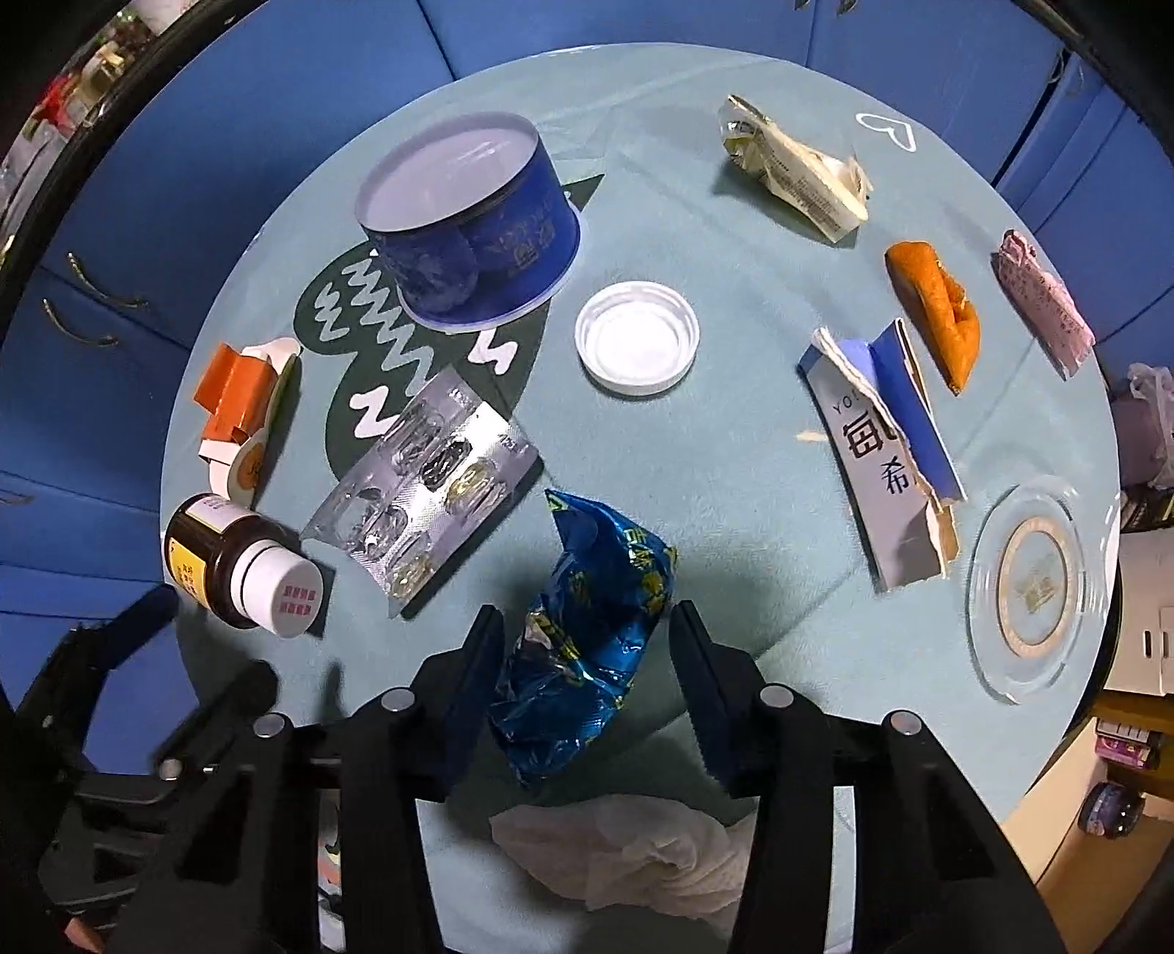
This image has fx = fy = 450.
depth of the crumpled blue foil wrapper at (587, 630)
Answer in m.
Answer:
Approx. 0.112 meters
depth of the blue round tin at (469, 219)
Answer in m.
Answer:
Approx. 0.116 meters
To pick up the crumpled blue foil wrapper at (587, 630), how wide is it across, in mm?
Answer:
Approx. 32 millimeters
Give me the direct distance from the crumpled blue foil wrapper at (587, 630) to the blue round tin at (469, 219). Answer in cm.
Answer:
Approx. 12.4 centimeters
